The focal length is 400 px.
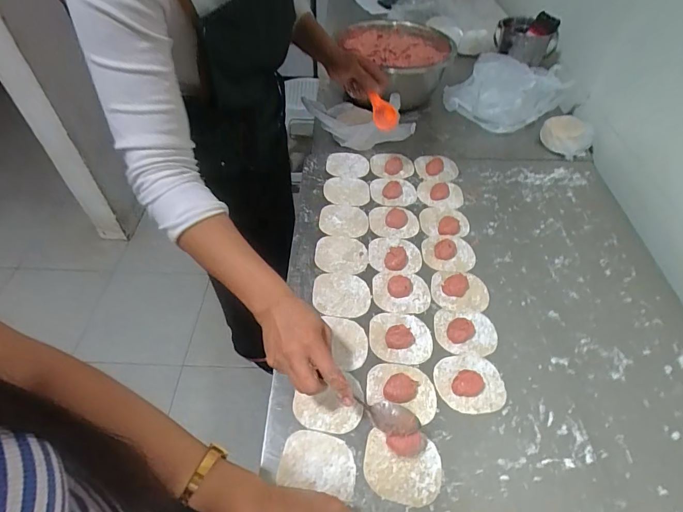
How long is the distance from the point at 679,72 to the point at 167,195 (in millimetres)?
839

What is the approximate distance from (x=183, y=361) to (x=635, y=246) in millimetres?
1327

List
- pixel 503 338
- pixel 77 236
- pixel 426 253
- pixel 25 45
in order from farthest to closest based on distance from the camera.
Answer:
pixel 77 236 > pixel 25 45 > pixel 426 253 > pixel 503 338

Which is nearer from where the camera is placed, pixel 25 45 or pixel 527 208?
pixel 527 208

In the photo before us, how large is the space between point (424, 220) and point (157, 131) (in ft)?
1.476

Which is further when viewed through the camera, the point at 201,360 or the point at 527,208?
the point at 201,360

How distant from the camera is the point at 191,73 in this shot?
610 millimetres

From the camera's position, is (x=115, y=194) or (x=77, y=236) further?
(x=77, y=236)

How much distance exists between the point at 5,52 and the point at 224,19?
3.683ft

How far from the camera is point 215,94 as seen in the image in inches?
26.44

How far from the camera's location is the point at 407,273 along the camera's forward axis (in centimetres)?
63.1

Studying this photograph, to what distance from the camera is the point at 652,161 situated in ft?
2.374

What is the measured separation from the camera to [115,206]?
1.582 m

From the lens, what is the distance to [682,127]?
668 millimetres

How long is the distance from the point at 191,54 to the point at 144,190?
0.781ft

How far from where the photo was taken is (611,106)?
0.828m

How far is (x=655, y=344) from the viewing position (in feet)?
1.838

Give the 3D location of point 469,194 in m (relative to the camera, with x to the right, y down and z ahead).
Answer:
(0.244, -0.117, 0.757)

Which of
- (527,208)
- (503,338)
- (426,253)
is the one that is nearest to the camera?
(503,338)

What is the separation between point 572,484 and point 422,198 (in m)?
0.486

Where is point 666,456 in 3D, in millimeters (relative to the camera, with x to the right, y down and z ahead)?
(383, 236, 469)

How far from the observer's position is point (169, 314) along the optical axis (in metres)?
1.528

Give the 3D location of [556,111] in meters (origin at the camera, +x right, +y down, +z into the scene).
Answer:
(0.493, -0.333, 0.915)
